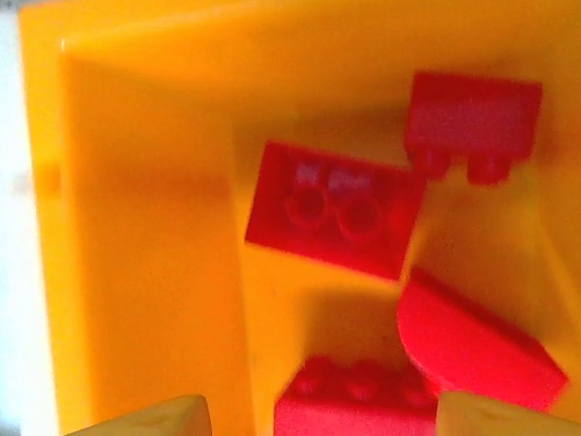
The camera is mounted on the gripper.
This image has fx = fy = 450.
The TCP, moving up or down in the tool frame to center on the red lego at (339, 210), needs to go 1 inch up.
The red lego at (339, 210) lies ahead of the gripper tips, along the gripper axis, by 2 inches.
